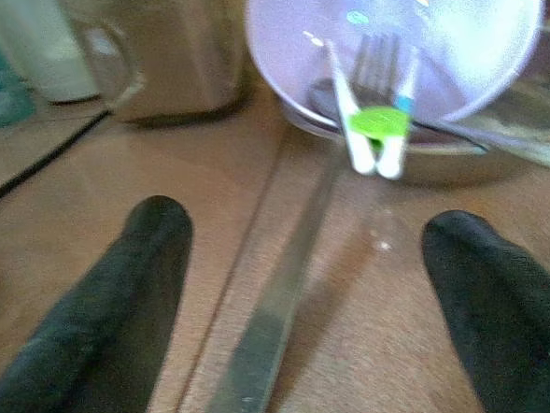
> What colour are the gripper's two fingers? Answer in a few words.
Black or very dark grey
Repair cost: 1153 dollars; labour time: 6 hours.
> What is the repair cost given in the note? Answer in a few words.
1153 dollars
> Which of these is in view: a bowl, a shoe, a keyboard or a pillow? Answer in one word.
Bowl
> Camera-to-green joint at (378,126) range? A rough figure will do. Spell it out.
Fifteen centimetres
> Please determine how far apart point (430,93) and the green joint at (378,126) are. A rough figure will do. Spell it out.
Eight centimetres
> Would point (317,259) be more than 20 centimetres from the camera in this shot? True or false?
False
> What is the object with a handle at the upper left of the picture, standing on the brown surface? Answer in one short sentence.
It looks like a brown mug or jug.
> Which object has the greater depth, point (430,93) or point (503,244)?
Point (430,93)
